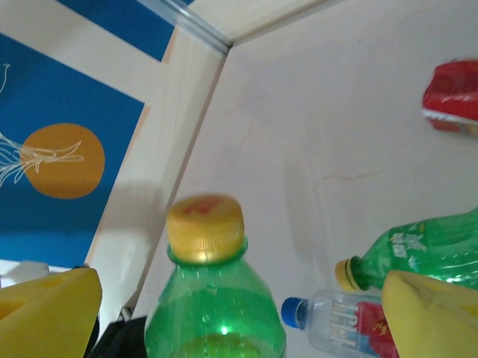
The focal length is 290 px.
Is the gap between the gripper fingertips and the yellow cap near column 344, row 275 at most 510 millimeters, measured in a straight line? (yes/no)

yes

Is the green bottle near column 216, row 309 aligned with the gripper to within 10 millimeters, going by the line the gripper points along? (yes/no)

no

Destination is the green bottle. Moving the yellow cap near column 344, row 275 there: closer to the camera or farther from the camera?

closer

